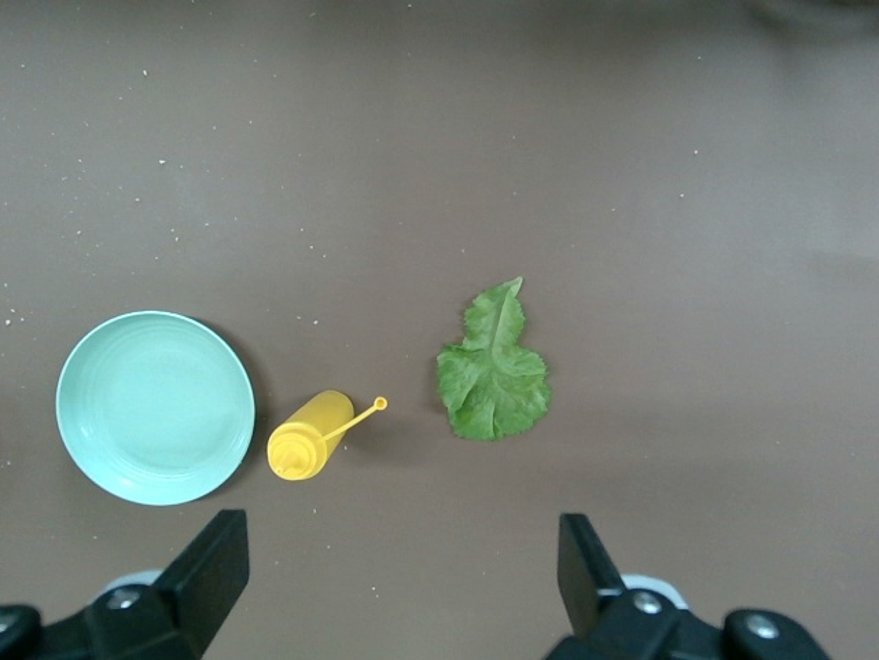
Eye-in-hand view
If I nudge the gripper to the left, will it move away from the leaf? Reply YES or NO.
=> YES.
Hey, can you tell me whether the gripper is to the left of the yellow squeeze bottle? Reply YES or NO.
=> NO.
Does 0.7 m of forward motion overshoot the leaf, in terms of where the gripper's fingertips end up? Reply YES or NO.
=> YES.
